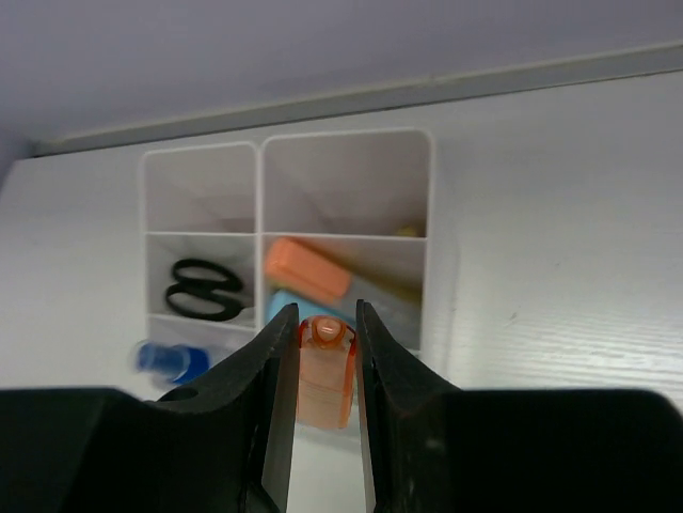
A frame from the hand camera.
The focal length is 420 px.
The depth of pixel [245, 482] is 6.8 cm.
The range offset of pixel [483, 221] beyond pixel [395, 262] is 8.1 cm.
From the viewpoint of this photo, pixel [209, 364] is 24.2 cm away.
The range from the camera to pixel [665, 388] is 23.3 cm.
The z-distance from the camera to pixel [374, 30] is 34.0 cm.
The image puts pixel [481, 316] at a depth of 28.5 cm.
